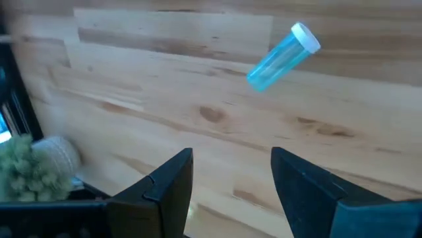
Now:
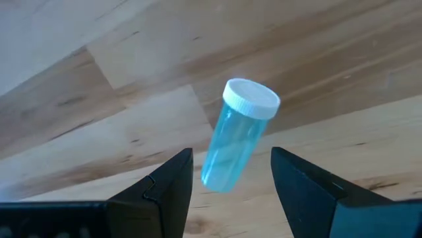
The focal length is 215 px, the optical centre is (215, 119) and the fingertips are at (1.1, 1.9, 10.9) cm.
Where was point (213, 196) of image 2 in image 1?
[240, 98]
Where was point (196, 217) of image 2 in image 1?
[220, 109]
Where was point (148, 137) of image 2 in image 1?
[224, 39]
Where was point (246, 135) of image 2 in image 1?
[287, 64]
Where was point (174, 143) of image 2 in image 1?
[237, 50]
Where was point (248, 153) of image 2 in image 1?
[277, 77]
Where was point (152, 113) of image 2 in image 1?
[237, 24]
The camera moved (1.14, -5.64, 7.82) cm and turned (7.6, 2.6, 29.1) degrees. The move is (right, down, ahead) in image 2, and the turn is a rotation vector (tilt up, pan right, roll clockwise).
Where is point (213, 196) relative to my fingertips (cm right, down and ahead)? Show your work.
Same point in image 1: (240, 98)
Lens distortion: small
Corrected for the turn = (240, 98) rotated by (-7.6, -2.6, -29.1) degrees = (224, 118)
Shift in y = 118 - 196 = -78 px
Pixels from centre = 118 - 119 = -1 px
Depth = (focal length * move down - pixels from centre * move ahead) / shift = (215 * (-5.64) - (-1) * 7.82) / (-78) = (-1212.6 - (-7.82)) / (-78) = -1204.78 / (-78) = 15.4 cm
Right of the camera = (x - centre x) * depth / focal length = (213 - 215) * 15.4 / 215 = -0.1 cm
Down from the camera = (y - centre y) * depth / focal length = (196 - 119) * 15.4 / 215 = 5.5 cm
Offset = (right, down, depth) - fingertips = (-0.1, 5.5, 15.4) - (1.1, 1.9, 10.9) = (-1.2, 3.6, 4.5) cm
Between the fingers? no
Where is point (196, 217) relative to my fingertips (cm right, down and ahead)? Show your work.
Same point in image 1: (220, 109)
Lens distortion: small
Corrected for the turn = (220, 109) rotated by (-7.6, -2.6, -29.1) degrees = (212, 138)
Shift in y = 138 - 217 = -79 px
Pixels from centre = 138 - 119 = 19 px
Depth = (focal length * move down - pixels from centre * move ahead) / shift = (215 * (-5.64) - 19 * 7.82) / (-79) = (-1212.6 - 148.58) / (-79) = -1361.18 / (-79) = 17.2 cm
Right of the camera = (x - centre x) * depth / focal length = (196 - 215) * 17.2 / 215 = -1.5 cm
Down from the camera = (y - centre y) * depth / focal length = (217 - 119) * 17.2 / 215 = 7.8 cm
Offset = (right, down, depth) - fingertips = (-1.5, 7.8, 17.2) - (1.1, 1.9, 10.9) = (-2.6, 5.9, 6.3) cm
Between the fingers? no
